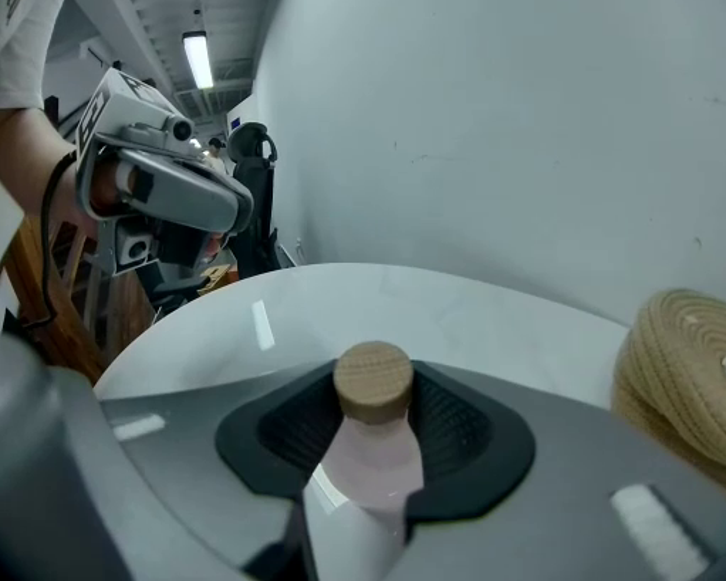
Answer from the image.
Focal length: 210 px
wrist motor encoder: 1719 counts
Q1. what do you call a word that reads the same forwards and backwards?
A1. a palindrome

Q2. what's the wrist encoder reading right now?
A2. The wrist motor encoder reads 1719 counts.

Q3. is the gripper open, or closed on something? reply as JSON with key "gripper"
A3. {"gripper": "closed on something"}

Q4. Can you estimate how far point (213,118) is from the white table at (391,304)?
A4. About 495.5 cm apart.

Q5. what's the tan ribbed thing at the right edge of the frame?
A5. a coiled roll of woven material

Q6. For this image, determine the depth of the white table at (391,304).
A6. I'd estimate 28.9 cm.

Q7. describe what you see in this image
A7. A wrist-view shot of a gripper holding an object with a round wooden top over a glossy white table, with a person's arm wearing another device at the left and a plain wall behind.

